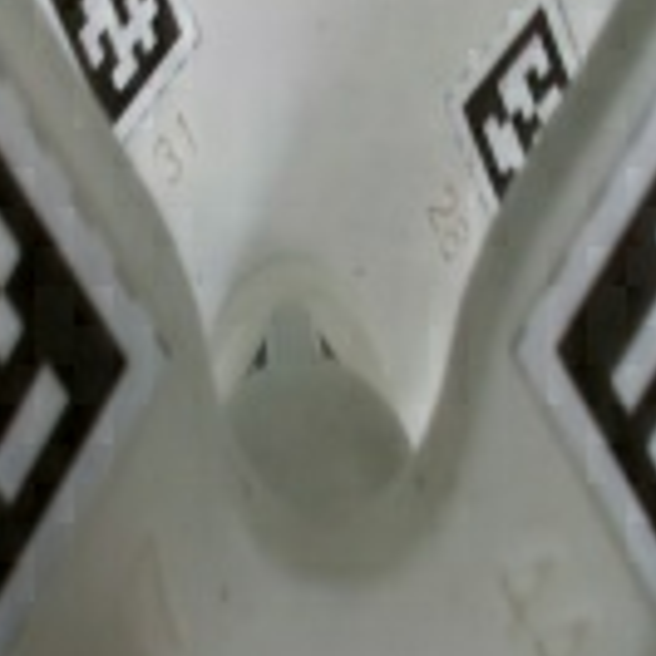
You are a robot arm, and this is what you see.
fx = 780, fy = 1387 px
How far away does the point at [22, 495] sit from the point where this was shot in m? 0.063 m
how far is the point at [545, 485] from the point at [204, 549] in real life
(in m) 0.029 m
How far off is the point at [574, 328] from whoever took this picture in m? 0.064 m
In this image, is the point at [619, 648] over 0.16 m away from the camera? Answer yes or no. no
Is the point at [633, 633] more than 0.034 m from where the picture was taken? Answer yes or no. yes
Please give distance of the point at [22, 495] from the point at [633, 633]. (in m) 0.053 m
